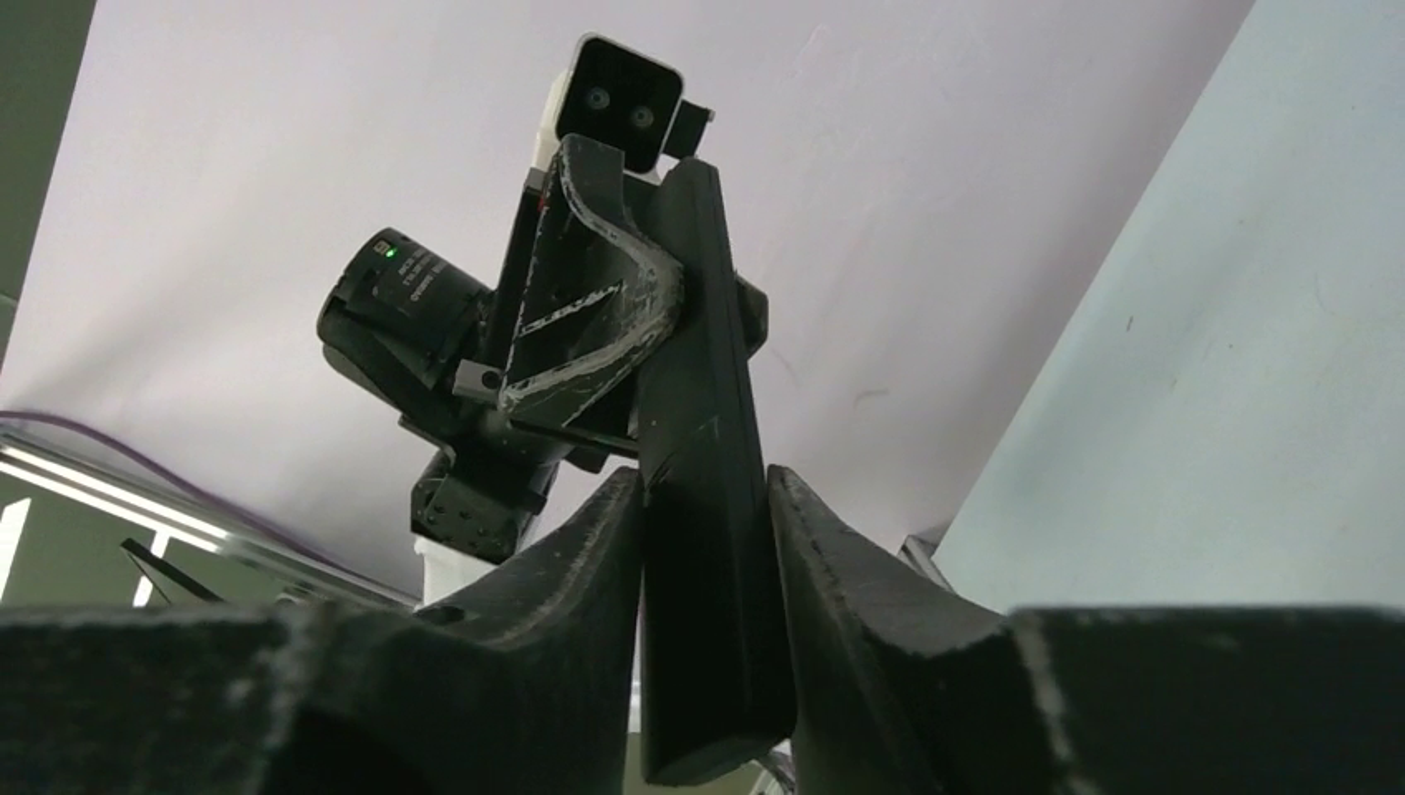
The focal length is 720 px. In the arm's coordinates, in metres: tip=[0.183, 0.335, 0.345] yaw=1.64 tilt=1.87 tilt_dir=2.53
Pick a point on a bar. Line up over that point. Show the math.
Bar: pixel (716, 416)
Going straight down, the gripper lands: right of the picture
Gap right in the picture ~ 0.015 m (as if seen from straight overhead; perspective puts the point's pixel left of the landing spot)
Gap up in the picture ~ -0.012 m
Picture right, in the arm's axes = (cos(yaw), sin(yaw)) = (cos(1.64), sin(1.64)) = (-0.069, 0.998)
Picture up, in the arm's axes = (-sin(yaw), cos(yaw)) = (-0.998, -0.069)
Move = gap right * picture right + gap up * picture up = 0.015 * (-0.069, 0.998) + (-0.012) * (-0.998, -0.069) = (0.011, 0.016) m
Target = tip + move = (0.183, 0.335) + (0.011, 0.016) = (0.194, 0.351) m
Distance to move = sqrt(0.011**2 + 0.016**2) = 0.019 m
Already lined up (within 0.02 m)? 0.019 < 0.02, so yes
